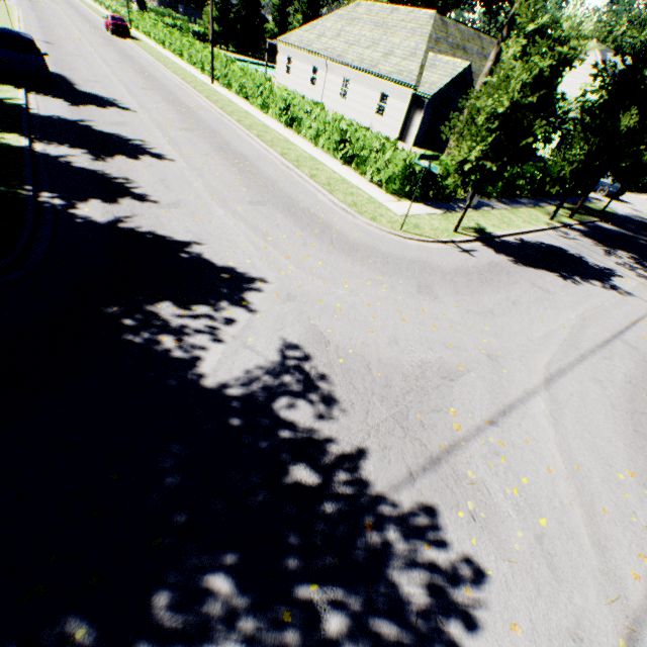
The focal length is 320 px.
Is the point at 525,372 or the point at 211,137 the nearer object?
the point at 525,372

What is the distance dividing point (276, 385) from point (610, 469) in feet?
19.5

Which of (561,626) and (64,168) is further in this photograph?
(64,168)

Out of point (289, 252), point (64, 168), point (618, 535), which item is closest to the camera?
point (618, 535)

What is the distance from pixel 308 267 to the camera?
8.40 meters

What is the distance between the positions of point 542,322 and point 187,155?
13.6m

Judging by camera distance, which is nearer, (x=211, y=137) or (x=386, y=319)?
(x=386, y=319)

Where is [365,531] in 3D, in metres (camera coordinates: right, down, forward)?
(0.53, 2.61, 4.06)

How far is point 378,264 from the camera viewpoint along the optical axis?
9336 mm

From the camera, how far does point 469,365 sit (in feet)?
22.6

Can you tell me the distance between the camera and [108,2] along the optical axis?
5809 cm

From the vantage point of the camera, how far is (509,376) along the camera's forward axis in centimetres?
688

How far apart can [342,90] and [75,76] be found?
19.4 meters

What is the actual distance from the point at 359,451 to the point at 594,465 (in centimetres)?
426

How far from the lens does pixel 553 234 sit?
15383 millimetres

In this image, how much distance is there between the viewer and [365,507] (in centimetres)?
427

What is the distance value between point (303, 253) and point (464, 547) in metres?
7.15

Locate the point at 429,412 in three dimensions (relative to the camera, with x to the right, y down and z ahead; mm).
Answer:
(1859, 1574, 5691)

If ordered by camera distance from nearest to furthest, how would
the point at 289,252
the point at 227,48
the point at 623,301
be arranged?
the point at 289,252 < the point at 623,301 < the point at 227,48

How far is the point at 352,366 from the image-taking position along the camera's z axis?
613cm

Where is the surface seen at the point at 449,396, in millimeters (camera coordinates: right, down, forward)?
(2366, 1378, 6082)

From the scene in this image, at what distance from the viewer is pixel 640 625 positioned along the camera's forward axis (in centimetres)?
394

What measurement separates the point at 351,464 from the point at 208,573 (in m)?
2.13
